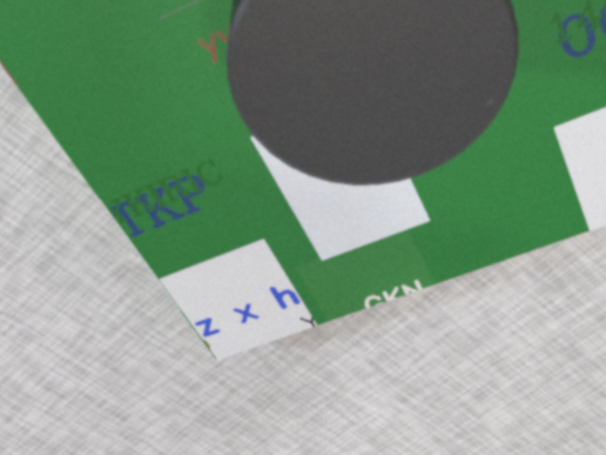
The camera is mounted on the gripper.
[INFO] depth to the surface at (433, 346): 0.307 m.
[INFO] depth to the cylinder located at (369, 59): 0.160 m.
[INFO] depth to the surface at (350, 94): 0.164 m.
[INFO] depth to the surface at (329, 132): 0.169 m.
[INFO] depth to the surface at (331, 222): 0.257 m.
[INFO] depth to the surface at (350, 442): 0.336 m.
